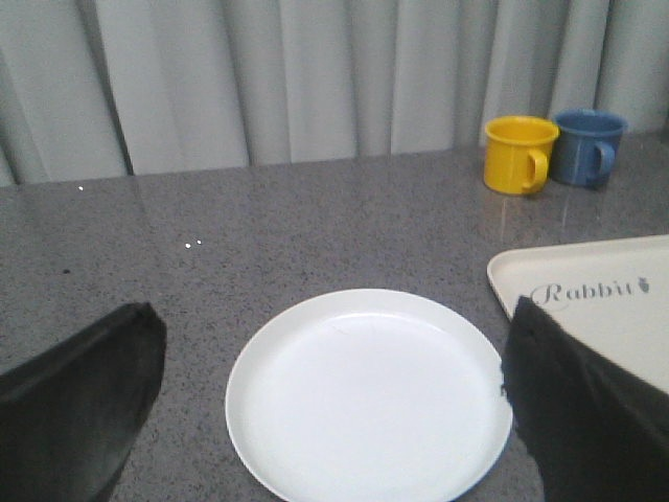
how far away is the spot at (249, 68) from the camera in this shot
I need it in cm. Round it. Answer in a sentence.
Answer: Its depth is about 64 centimeters.
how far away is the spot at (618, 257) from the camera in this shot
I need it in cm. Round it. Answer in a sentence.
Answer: Its depth is about 46 centimeters.
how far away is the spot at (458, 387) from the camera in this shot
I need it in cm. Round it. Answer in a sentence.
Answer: Its depth is about 36 centimeters.
